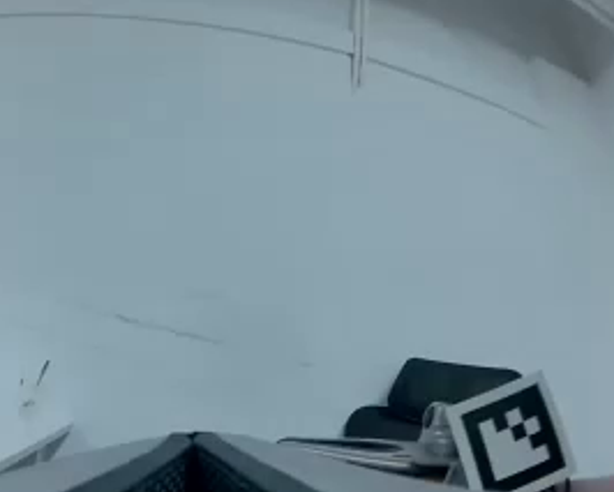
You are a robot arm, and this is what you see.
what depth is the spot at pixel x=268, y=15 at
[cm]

Approx. 127.6 cm.

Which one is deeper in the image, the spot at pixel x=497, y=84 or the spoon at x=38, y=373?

The spot at pixel x=497, y=84.

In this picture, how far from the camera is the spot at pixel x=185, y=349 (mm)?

Approx. 840 mm.

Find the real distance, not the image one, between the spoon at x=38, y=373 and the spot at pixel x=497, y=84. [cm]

Approx. 200.5 cm.

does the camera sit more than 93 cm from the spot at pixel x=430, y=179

Yes.

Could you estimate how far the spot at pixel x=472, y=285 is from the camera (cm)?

Approx. 111.5 cm.

